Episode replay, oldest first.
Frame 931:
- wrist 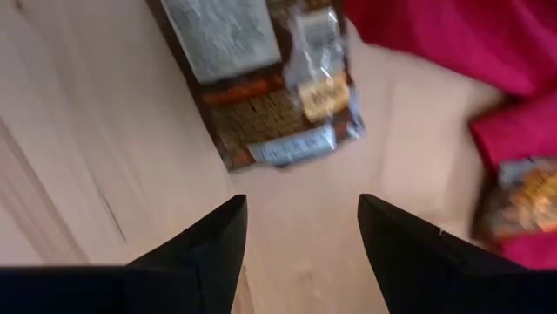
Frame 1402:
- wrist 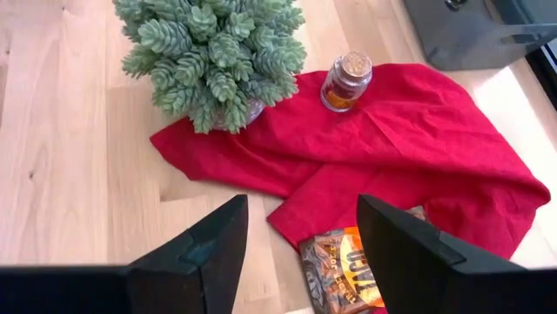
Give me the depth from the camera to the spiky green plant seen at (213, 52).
Roughly 175 mm from the viewpoint.

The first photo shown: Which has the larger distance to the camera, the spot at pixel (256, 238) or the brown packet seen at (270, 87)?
The spot at pixel (256, 238) is the farther one.

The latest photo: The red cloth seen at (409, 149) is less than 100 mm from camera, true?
no

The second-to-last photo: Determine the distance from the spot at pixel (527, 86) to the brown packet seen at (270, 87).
Estimated: 134 mm.

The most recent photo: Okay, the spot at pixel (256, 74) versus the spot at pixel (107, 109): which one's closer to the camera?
The closer one is the spot at pixel (256, 74).

